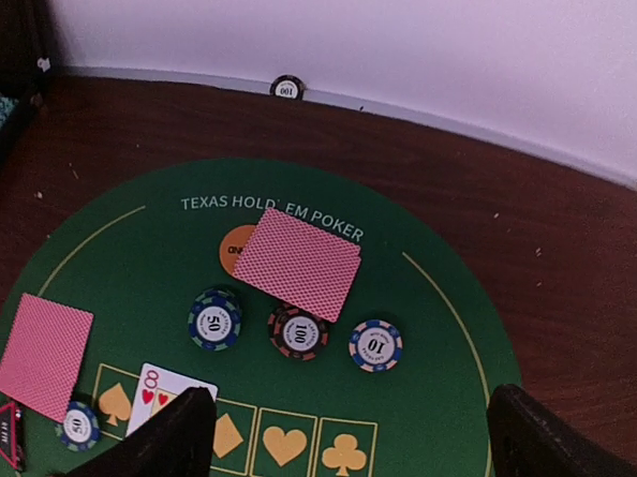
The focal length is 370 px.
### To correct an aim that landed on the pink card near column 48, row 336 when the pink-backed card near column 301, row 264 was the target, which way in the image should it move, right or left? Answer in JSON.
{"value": "right"}

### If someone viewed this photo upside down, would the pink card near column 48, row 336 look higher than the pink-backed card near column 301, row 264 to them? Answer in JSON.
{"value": "yes"}

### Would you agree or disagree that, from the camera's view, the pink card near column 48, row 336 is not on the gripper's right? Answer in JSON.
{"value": "agree"}

